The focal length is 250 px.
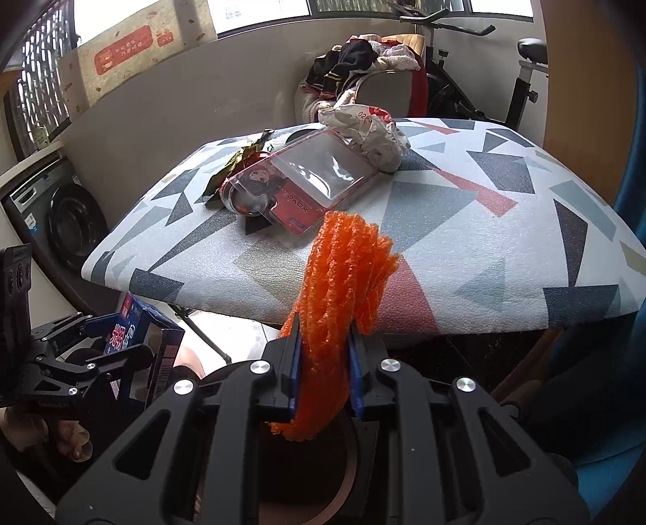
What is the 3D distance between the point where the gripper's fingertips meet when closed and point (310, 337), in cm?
3.4

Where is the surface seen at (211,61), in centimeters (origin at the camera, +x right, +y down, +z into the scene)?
(-56.8, -100.5, 87.3)

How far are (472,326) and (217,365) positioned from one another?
0.75 metres

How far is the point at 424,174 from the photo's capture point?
0.975 feet

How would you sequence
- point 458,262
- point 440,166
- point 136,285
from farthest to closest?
point 440,166
point 136,285
point 458,262

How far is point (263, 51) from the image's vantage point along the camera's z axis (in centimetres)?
93.6

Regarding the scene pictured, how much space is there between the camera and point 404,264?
0.19 m

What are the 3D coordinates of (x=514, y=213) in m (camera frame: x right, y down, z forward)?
(0.210, -0.050, 0.210)

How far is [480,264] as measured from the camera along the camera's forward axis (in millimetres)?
176

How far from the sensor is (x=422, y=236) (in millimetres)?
213

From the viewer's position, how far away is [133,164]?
1.00m

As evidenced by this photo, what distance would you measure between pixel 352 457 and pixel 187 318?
498 millimetres

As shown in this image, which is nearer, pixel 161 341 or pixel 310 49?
pixel 161 341

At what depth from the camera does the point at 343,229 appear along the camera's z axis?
0.12m

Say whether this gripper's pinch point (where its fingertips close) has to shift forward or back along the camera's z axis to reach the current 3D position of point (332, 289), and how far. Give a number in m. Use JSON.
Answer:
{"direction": "back", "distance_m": 0.023}

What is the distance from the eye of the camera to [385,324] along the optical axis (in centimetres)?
16.9

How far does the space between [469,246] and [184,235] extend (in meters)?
0.34

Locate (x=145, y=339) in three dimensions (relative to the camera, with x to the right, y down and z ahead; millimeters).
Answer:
(-124, 56, 135)

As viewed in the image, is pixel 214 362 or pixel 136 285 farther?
pixel 214 362

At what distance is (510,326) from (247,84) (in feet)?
4.67

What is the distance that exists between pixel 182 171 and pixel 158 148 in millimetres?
803

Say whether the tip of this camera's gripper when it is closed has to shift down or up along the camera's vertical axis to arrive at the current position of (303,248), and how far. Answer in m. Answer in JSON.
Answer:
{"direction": "up", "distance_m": 0.046}

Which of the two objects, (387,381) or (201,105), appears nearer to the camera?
(387,381)

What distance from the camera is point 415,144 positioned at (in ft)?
1.25

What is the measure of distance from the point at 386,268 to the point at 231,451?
0.10 metres

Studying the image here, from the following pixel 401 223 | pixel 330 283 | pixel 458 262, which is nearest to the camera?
pixel 330 283

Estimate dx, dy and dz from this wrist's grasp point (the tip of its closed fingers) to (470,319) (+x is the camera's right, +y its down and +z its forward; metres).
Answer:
(0.104, 0.006, 0.022)
